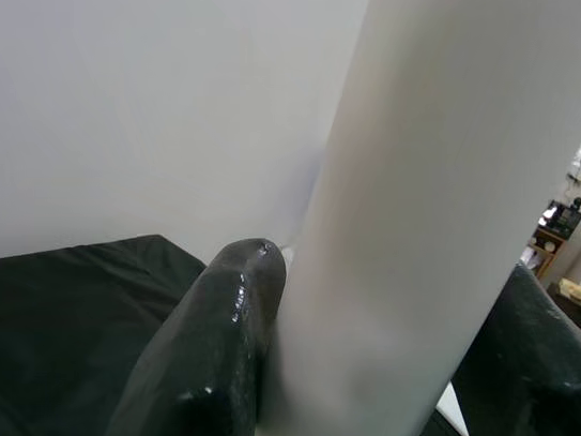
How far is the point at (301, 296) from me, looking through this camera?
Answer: 6.4 centimetres
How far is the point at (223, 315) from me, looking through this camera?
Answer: 6.2 centimetres
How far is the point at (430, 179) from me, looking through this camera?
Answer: 5.4 centimetres
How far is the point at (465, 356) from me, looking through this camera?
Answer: 7.0 centimetres
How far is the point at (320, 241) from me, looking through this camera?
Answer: 6.1 centimetres
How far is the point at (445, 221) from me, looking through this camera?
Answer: 5.5 centimetres
